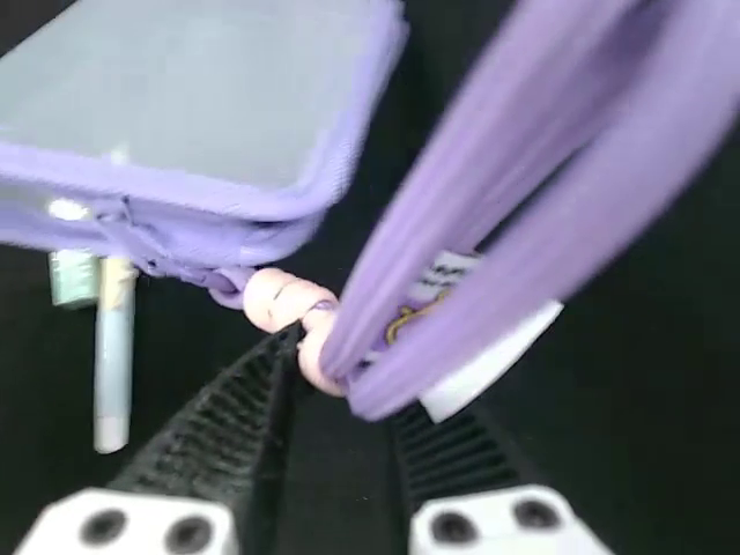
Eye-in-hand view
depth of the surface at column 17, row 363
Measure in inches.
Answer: Roughly 9.7 inches.
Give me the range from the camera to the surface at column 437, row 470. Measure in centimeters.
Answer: About 8.8 centimeters from the camera.
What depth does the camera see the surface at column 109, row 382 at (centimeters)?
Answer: Its depth is about 23.9 centimeters.
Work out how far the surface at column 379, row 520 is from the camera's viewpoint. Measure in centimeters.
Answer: It's about 23.4 centimeters away.
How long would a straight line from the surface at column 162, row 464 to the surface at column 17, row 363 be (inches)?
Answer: 8.1 inches or so.
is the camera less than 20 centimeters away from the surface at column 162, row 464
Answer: Yes.
